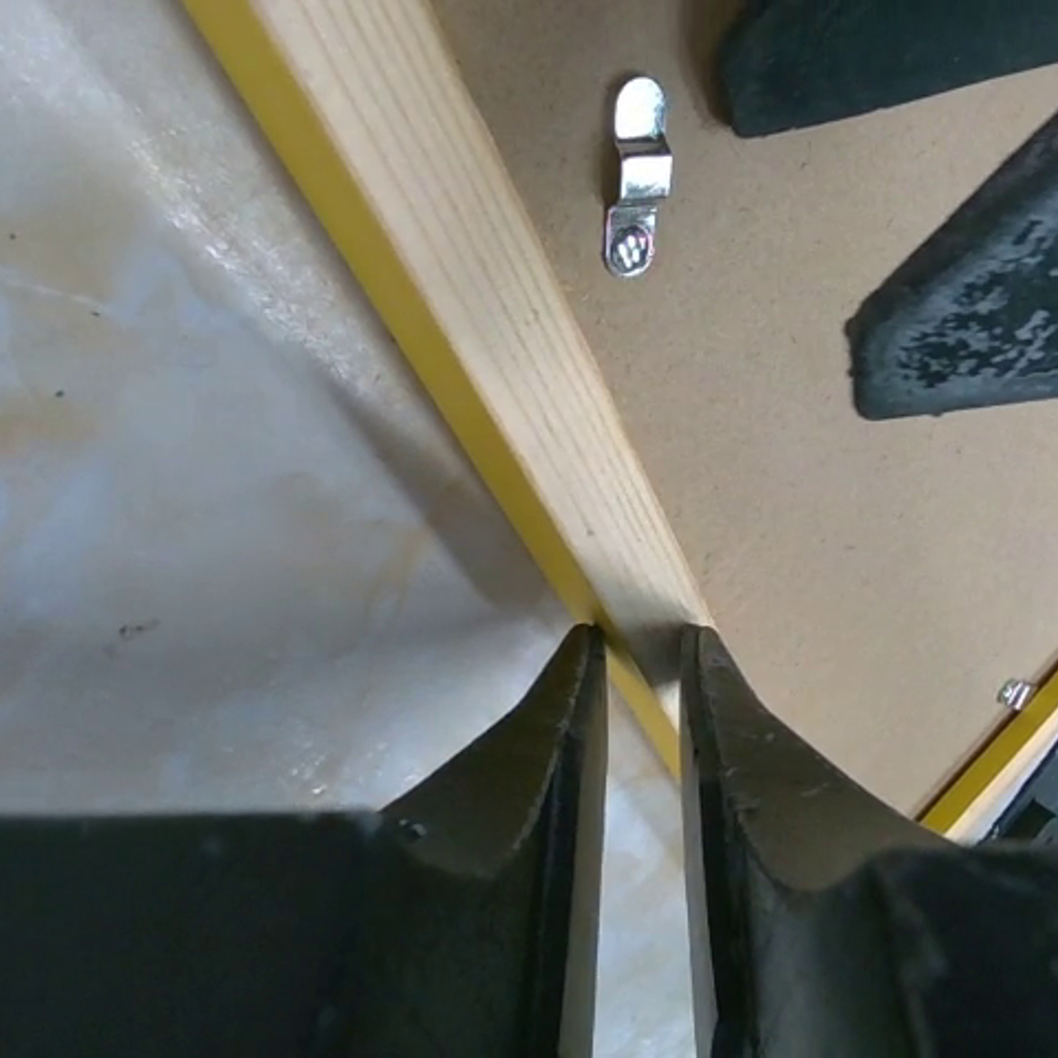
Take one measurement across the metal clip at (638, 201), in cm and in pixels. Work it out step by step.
Actual size ≈ 2.4 cm
Edges: (633, 275), (648, 77)
Apparent size = sqrt((648 - 633)^2 + (275 - 77)^2) = 199 px
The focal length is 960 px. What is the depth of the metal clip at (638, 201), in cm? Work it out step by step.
Depth = focal length * actual size / apparent size = 960 * 2.4 / 199 = 11.6 cm
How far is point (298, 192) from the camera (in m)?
0.10
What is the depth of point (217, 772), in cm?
13.0
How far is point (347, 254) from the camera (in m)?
0.11
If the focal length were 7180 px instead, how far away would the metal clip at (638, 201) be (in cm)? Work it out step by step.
Depth = focal length * actual size / apparent size = 7180 * 2.4 / 199 = 86.6 cm
